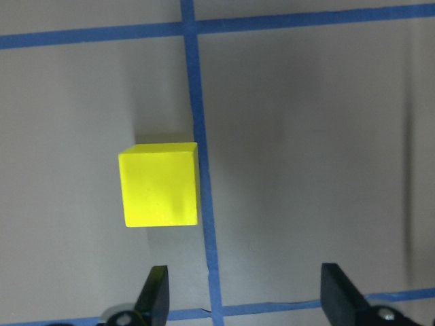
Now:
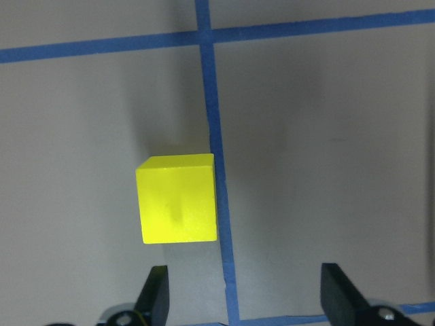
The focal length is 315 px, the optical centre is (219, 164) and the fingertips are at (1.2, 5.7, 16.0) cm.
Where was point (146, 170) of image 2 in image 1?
[129, 155]
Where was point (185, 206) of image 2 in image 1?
[167, 191]
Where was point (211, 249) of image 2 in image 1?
[193, 235]
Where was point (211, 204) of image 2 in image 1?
[193, 189]
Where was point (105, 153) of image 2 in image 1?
[90, 140]
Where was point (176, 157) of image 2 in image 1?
[160, 145]
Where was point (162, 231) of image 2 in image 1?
[144, 215]
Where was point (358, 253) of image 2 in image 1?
[340, 243]
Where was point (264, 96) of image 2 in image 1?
[247, 87]
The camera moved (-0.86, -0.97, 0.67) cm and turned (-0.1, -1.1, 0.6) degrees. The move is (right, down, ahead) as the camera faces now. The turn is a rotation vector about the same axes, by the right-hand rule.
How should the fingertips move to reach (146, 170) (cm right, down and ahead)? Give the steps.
Same point in image 1: (129, 155)
Lens distortion: small
Without the rotation = (129, 155) rotated by (0.1, 1.1, -0.6) degrees = (135, 155)
Shift in y = 155 − 170 = -15 px
Pixels from centre = 155 − 164 = -9 px
Depth = (focal length × move down − pixels from centre × move ahead) / shift = (315 × (-0.97) − (-9) × 0.67) / (-15) = (-305.55 − (-6.03)) / (-15) = -299.52 / (-15) = 20.0 cm
Right of the camera = (x − centre x) × depth / focal length = (146 − 219) × 20.0 / 315 = -4.6 cm
Down from the camera = (y − centre y) × depth / focal length = (170 − 164) × 20.0 / 315 = 0.4 cm
From the fingertips = (right, down, depth) − fingertips = (-4.6, 0.4, 20.0) − (1.2, 5.7, 16.0) = (-5.8, -5.3, 4.0) cm
Between the fingers? no
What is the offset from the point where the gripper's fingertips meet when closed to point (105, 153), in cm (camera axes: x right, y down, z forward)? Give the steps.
Same point in image 1: (90, 140)
Lens distortion: small
Without the rotation = (90, 140) rotated by (0.1, 1.1, -0.6) degrees = (97, 141)
Shift in y = 141 − 153 = -12 px
Pixels from centre = 141 − 164 = -23 px
Depth = (focal length × move down − pixels from centre × move ahead) / shift = (315 × (-0.97) − (-23) × 0.67) / (-12) = (-305.55 − (-15.41)) / (-12) = -290.14 / (-12) = 24.2 cm
Right of the camera = (x − centre x) × depth / focal length = (105 − 219) × 24.2 / 315 = -8.8 cm
Down from the camera = (y − centre y) × depth / focal length = (153 − 164) × 24.2 / 315 = -0.8 cm
From the fingertips = (right, down, depth) − fingertips = (-8.8, -0.8, 24.2) − (1.2, 5.7, 16.0) = (-10.0, -6.5, 8.2) cm
Between the fingers? no
